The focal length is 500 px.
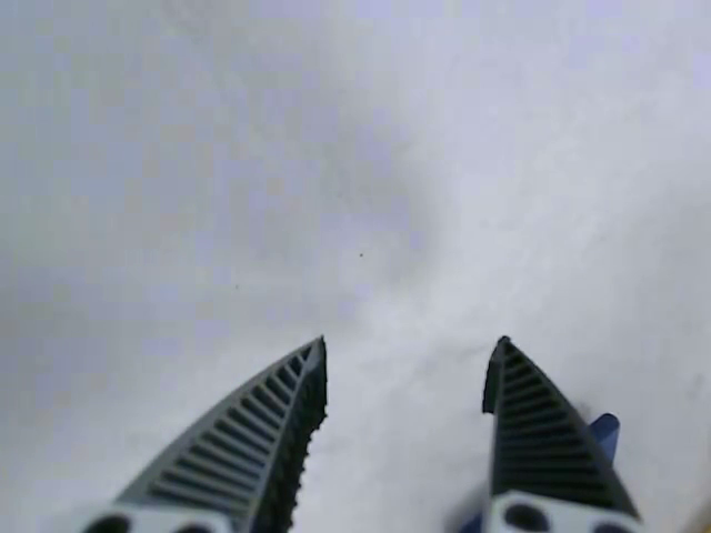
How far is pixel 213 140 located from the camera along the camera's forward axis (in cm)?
13.4

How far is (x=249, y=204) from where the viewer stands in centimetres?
13.7

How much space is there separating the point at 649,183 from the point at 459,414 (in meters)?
0.09

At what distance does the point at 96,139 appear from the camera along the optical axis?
0.428 ft

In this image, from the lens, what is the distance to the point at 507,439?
0.09m

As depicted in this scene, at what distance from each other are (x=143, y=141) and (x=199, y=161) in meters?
0.01

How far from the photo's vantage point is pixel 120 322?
0.441 feet

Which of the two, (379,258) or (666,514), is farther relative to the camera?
(666,514)

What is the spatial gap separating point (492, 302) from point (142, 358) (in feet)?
0.33

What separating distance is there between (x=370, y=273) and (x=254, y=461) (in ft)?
0.22

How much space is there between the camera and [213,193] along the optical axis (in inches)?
5.32

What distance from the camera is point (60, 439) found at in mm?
134

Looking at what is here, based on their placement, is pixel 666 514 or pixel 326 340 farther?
pixel 666 514

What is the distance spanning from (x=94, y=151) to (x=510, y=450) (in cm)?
12.1

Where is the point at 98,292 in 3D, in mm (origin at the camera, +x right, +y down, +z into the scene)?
(-68, 7, 133)

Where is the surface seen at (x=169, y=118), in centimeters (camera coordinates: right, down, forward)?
(-4.9, -3.9, 13.2)

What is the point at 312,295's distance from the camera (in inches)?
5.54

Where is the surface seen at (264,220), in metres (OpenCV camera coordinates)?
(-0.025, -0.012, 0.138)

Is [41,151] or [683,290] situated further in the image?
[683,290]

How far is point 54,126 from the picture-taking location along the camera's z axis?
5.07 inches

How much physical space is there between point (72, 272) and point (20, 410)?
1.54 inches
